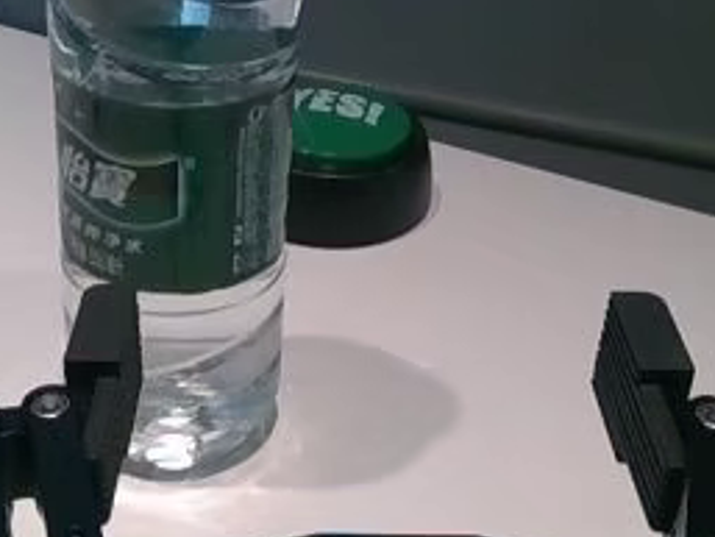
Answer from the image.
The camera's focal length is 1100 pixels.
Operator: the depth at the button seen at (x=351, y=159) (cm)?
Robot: 40.9
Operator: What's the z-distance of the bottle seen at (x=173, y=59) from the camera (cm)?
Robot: 23.9
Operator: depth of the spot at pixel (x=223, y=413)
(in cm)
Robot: 30.7
